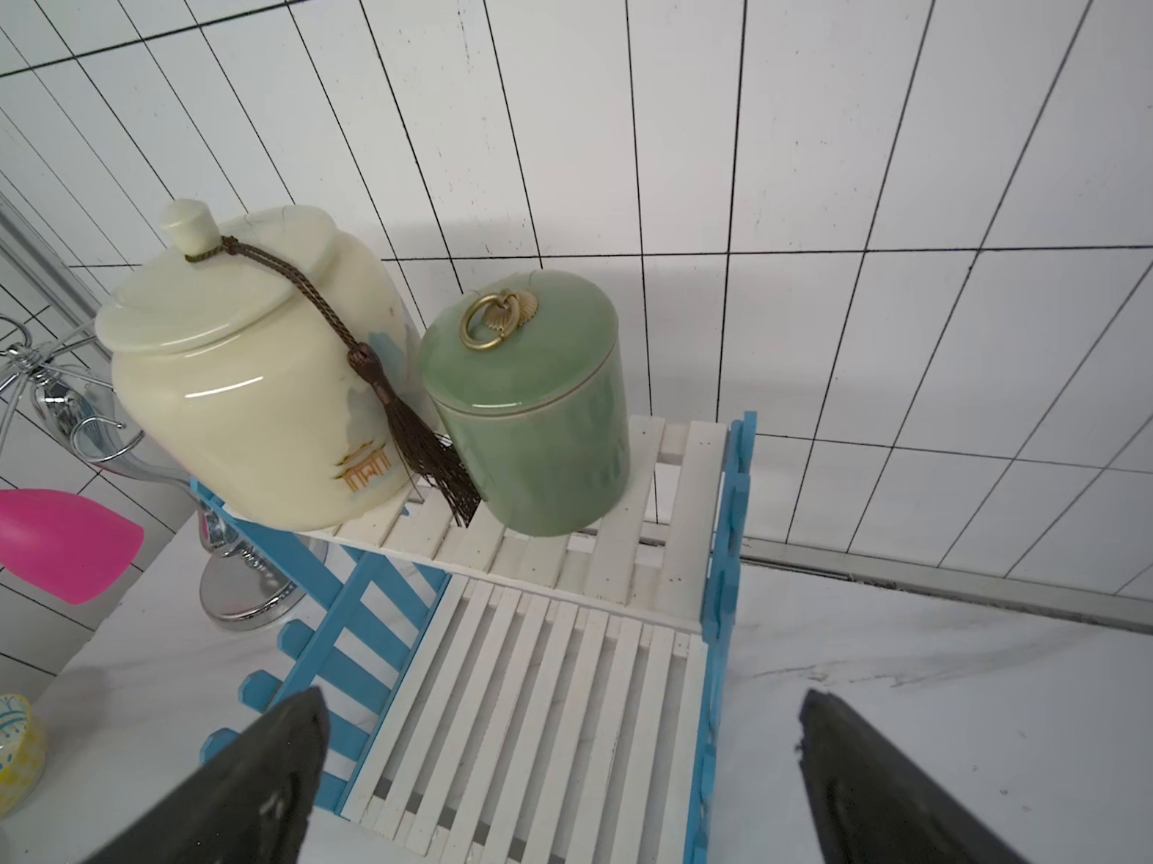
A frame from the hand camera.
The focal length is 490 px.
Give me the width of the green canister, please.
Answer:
0.070 m
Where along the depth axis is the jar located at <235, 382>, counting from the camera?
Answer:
0.187 m
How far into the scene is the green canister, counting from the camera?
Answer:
0.173 m
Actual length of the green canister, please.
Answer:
0.104 m
